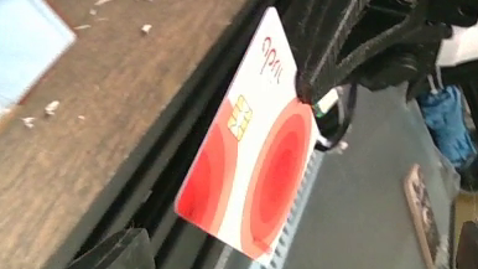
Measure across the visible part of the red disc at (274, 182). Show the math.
True size ≈ 4.9 cm
Endpoints: (249, 253), (302, 105)
Size in pixels = √((302 − 249)² + (253 − 105)²) = 157 px
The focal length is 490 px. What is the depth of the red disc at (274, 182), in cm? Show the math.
Distance = focal length × true size / size in pixels = 490 × 4.9 / 157 = 15.3 cm
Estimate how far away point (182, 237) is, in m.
0.315
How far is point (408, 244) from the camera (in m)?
0.673
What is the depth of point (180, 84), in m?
0.348
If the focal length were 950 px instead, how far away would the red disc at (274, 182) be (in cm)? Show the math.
Distance = focal length × true size / size in pixels = 950 × 4.9 / 157 = 29.6 cm
